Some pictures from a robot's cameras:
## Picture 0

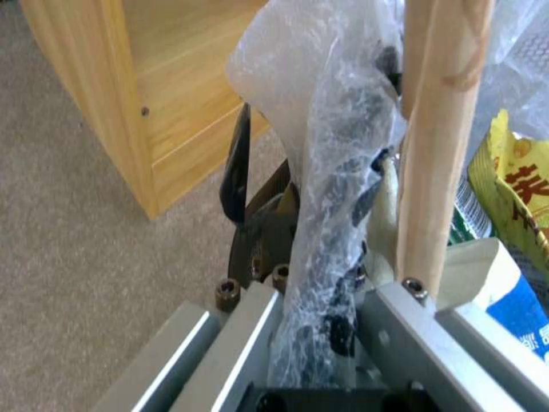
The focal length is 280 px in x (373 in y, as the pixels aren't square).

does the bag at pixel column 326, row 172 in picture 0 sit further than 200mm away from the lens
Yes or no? No
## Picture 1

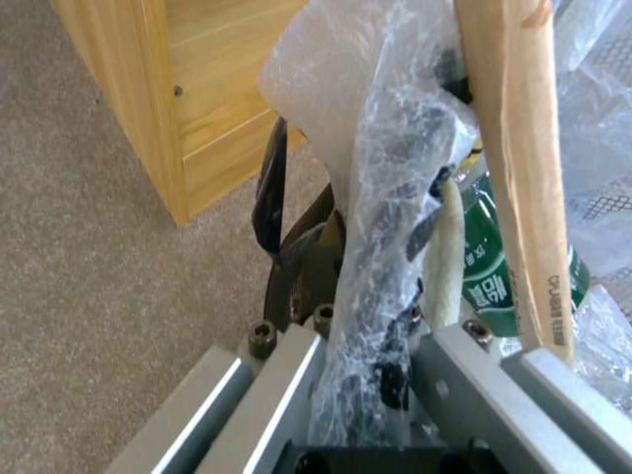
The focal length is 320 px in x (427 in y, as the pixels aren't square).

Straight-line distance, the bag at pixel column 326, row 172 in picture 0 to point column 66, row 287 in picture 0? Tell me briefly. Somewhere around 386mm.
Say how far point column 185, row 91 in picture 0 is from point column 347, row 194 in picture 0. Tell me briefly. roughly 368mm
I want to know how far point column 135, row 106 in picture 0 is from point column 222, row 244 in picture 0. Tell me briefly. About 187mm, straight-line.
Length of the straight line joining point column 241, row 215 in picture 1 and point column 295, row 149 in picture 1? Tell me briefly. Close to 121mm.
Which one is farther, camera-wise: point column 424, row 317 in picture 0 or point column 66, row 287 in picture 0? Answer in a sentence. It's point column 66, row 287 in picture 0.
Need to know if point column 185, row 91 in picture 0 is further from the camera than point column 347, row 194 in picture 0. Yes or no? Yes
